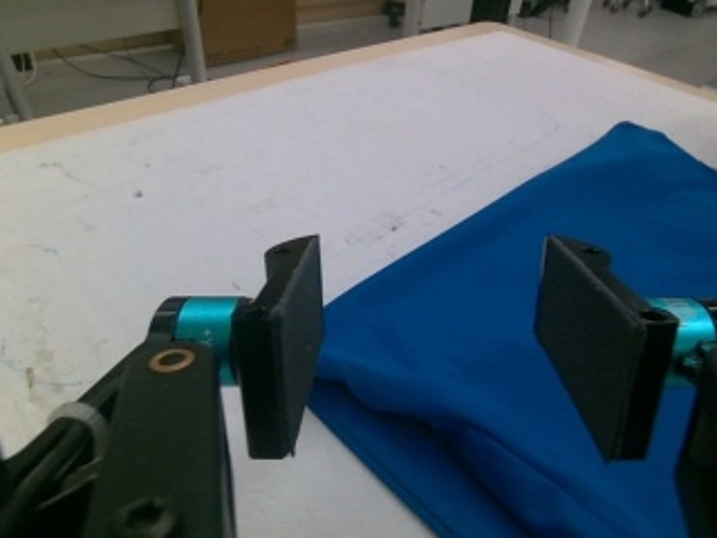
- true distance the spot at (509, 218) to the blue cloth located at (632, 209): 9.3 cm.
- true distance the spot at (254, 279) to the spot at (348, 400): 8.3 cm.
- true distance the spot at (534, 178) to the spot at (520, 48): 32.9 cm.
- true distance the spot at (677, 72) to the spot at (509, 39): 241.7 cm.
- range to the blue cloth located at (632, 209): 30.9 cm.
- the spot at (348, 400) depth value: 19.3 cm.
- sensor-to-spot at (677, 72) distance: 238.6 cm.
